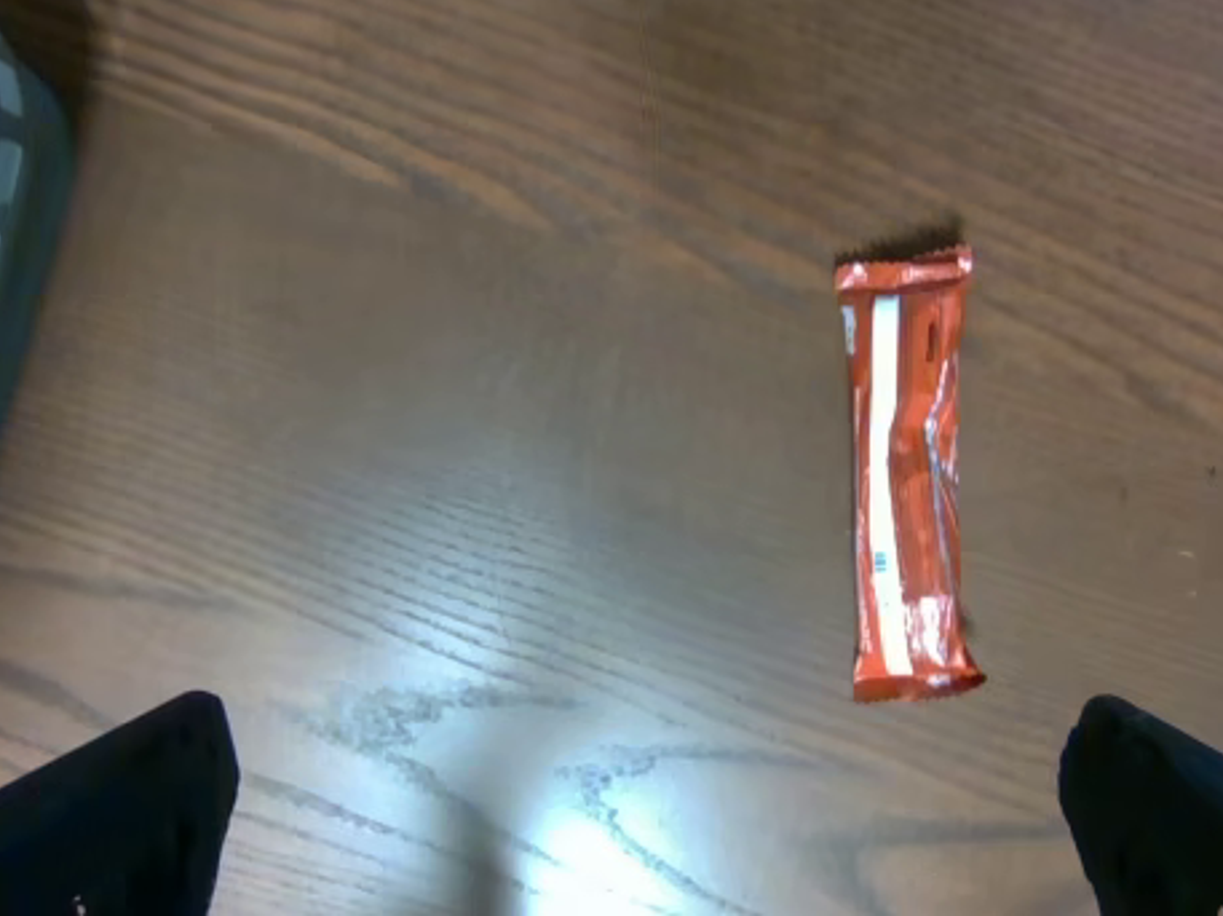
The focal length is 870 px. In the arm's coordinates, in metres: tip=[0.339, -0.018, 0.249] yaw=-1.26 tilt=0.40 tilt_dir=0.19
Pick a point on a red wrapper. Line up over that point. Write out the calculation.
Red wrapper: at (903, 298)
Going straight down, the gripper lands at: (610, 478)
Offset right in the image ≈ 0.114 m
Offset up in the image ≈ 0.074 m
Image right, in the arm's axes = (cos(yaw), sin(yaw)) = (cos(-1.26), sin(-1.26)) = (0.306, -0.952)
Image up, in the arm's axes = (-sin(yaw), cos(yaw)) = (0.952, 0.306)
Move = offset right · image right + offset up · image up = 0.114 · (0.306, -0.952) + 0.074 · (0.952, 0.306) = (0.105, -0.086) m
New position = tip + move = (0.339, -0.018) + (0.105, -0.086) = (0.444, -0.104) m
Distance to move = √(0.105² + (-0.086)²) = 0.136 m
Already lined up (within 0.02 m)? 0.136 ≥ 0.02, so no
